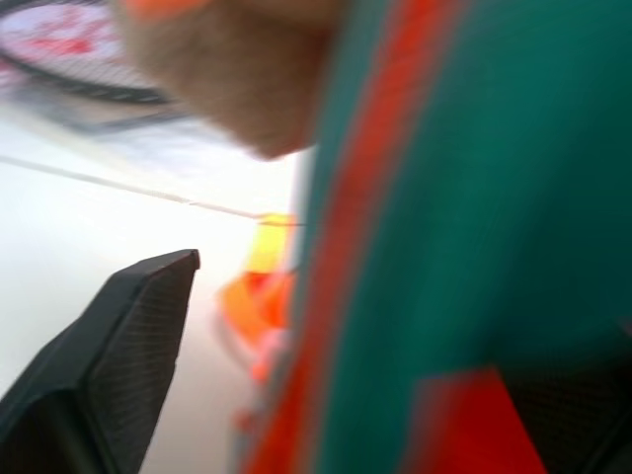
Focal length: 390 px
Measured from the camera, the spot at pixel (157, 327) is 7.4 centimetres away.
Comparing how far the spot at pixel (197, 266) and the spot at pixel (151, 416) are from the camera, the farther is the spot at pixel (197, 266).
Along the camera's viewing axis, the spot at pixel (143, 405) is 6.9 centimetres out.
